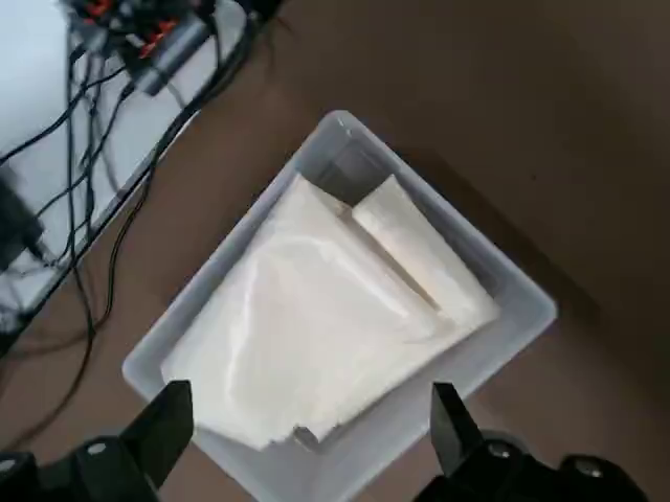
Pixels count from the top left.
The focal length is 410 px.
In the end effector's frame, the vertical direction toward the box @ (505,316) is down.
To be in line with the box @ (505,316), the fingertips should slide 16.1 centimetres right.
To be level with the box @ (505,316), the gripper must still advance 22.2 centimetres.
